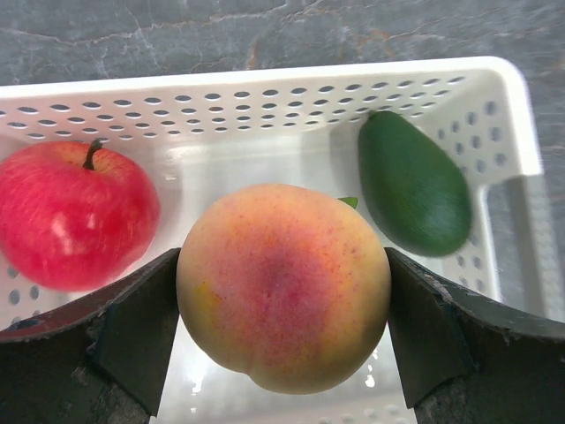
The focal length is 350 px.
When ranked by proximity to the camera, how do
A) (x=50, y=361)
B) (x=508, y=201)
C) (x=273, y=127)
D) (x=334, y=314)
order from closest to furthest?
(x=50, y=361) < (x=334, y=314) < (x=508, y=201) < (x=273, y=127)

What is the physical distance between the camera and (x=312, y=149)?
24.7 centimetres

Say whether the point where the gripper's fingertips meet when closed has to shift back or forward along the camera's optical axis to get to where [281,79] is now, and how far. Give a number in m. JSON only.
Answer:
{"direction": "forward", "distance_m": 0.019}

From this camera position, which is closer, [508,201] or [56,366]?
[56,366]

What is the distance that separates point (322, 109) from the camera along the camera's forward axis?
0.206 meters

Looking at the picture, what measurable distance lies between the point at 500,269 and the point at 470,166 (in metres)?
0.099

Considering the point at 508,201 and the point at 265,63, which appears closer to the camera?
the point at 508,201

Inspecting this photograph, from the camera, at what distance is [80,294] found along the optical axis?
220 millimetres

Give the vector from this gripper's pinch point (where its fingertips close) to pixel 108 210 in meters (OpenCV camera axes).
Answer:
(-0.085, -0.020, 0.017)

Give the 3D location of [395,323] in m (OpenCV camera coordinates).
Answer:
(0.040, 0.041, 0.127)

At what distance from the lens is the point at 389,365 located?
24.0 centimetres

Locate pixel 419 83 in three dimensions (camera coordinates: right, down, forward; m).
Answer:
(0.072, -0.070, 0.188)

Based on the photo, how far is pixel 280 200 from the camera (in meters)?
0.115

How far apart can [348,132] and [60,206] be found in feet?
0.592

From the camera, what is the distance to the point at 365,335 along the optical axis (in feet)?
0.353

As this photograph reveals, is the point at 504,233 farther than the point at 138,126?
Yes

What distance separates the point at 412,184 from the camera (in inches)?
7.70

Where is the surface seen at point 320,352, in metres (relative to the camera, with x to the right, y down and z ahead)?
(0.010, 0.042, 0.101)

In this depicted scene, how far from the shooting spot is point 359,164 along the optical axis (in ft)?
0.716

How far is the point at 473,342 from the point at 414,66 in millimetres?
144

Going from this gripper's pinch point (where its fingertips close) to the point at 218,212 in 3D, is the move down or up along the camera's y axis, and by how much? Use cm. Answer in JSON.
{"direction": "up", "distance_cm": 1.9}

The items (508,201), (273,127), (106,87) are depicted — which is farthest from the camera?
(273,127)

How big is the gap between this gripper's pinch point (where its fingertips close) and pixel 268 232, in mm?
44

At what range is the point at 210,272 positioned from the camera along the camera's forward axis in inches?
4.22

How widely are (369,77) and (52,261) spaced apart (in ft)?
0.585

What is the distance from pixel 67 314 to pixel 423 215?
0.175m

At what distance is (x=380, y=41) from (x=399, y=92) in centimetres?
9.3
